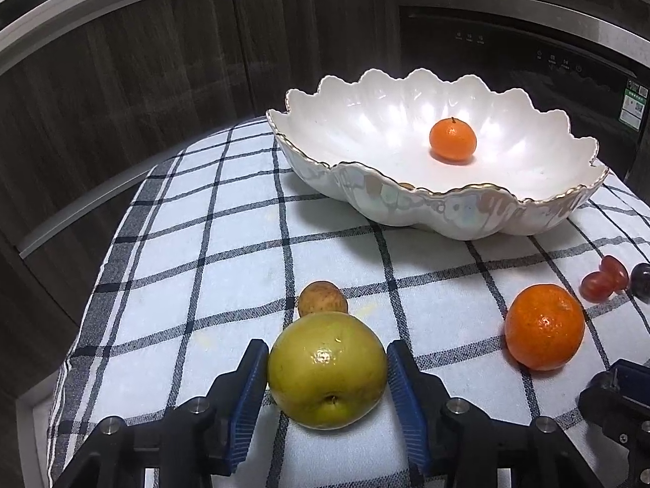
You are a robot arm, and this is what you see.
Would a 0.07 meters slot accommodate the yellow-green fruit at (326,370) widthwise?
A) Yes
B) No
A
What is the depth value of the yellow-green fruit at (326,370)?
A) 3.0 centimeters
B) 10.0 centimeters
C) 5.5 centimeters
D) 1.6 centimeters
B
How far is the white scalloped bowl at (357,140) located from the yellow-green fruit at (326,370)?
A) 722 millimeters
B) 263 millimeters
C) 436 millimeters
B
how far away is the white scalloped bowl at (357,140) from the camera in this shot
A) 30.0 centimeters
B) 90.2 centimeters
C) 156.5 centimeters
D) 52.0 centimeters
A
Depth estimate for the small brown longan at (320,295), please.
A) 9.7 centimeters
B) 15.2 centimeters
B
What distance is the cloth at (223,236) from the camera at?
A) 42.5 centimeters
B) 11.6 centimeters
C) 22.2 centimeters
C
